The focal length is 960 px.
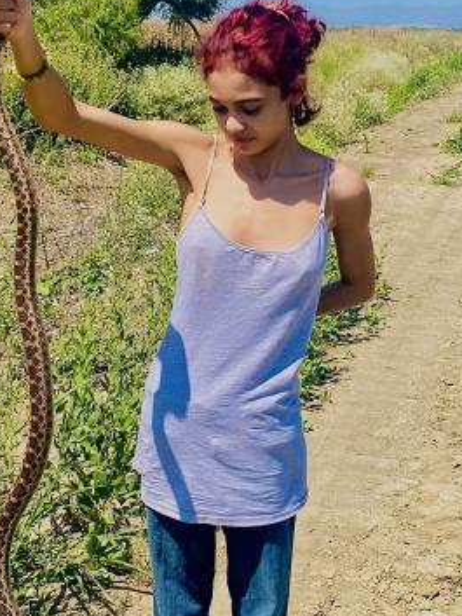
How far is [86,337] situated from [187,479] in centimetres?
306

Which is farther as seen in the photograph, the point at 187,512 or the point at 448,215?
the point at 448,215

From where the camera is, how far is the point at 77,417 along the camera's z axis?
4.54 metres

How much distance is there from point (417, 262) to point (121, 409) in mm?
5764

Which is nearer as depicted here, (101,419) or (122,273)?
(101,419)

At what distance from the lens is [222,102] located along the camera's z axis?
237 centimetres

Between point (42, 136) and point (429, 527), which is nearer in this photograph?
point (429, 527)

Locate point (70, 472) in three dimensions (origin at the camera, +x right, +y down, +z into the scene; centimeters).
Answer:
(-76, 78, 456)

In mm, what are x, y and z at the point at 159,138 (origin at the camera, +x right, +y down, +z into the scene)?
(-188, -446, 2504)

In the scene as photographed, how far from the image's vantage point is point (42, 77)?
7.54ft

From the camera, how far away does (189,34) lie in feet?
90.4

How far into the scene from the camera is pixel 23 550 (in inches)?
157

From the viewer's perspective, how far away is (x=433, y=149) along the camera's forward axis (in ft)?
57.9

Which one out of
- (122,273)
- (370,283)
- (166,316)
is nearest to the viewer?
(370,283)

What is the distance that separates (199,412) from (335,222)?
647 mm

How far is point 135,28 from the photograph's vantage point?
21.7m

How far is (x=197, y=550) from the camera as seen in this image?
259 centimetres

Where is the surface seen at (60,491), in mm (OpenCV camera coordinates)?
(-795, 850, 4471)

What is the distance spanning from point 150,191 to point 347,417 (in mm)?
5209

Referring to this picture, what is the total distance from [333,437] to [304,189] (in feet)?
11.4

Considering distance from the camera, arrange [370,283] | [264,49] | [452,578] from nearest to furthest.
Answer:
[264,49], [370,283], [452,578]

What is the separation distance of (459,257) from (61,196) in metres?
5.13

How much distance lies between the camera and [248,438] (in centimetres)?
243
